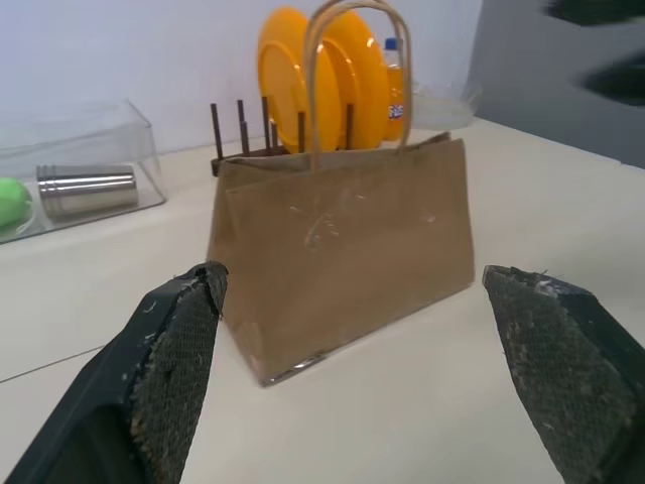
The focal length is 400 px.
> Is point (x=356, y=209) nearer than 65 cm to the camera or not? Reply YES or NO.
YES
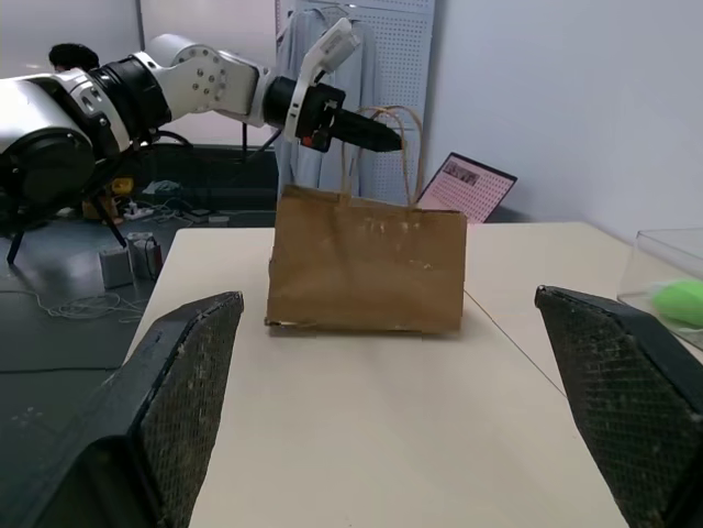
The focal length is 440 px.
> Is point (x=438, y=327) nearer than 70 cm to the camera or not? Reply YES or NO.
YES
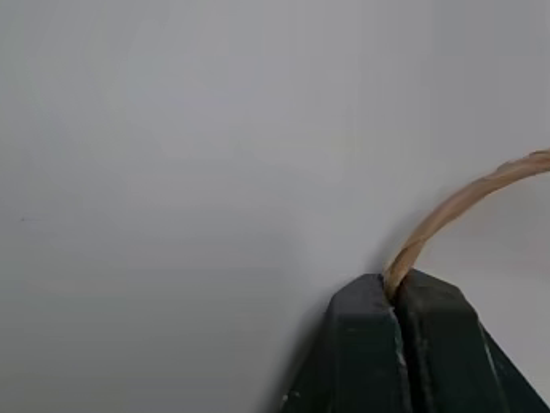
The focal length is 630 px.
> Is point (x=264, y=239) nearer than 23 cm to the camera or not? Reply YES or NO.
YES
